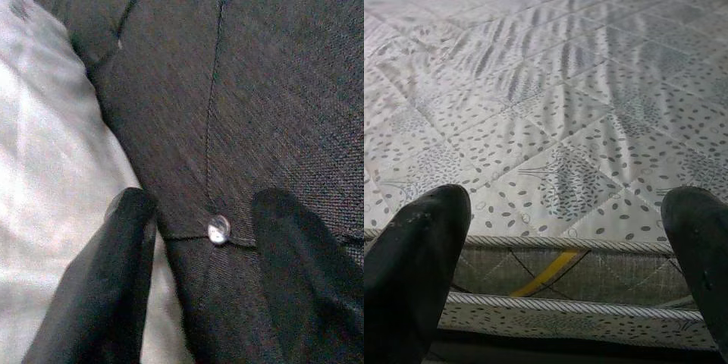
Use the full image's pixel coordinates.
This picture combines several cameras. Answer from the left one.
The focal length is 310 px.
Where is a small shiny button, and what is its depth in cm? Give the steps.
Location: (217, 228)
Edges: (218, 215), (218, 245)
Apparent size = 245 - 215 = 30 px
Real size ≈ 1.8 cm
Depth = focal length · real size / apparent size = 310 · 1.8 / 30 = 18.6 cm
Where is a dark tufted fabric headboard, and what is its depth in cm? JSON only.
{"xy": [301, 99], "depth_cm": 13.5}
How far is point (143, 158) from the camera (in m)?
0.257
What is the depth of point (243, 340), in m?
0.165
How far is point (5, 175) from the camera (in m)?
0.144
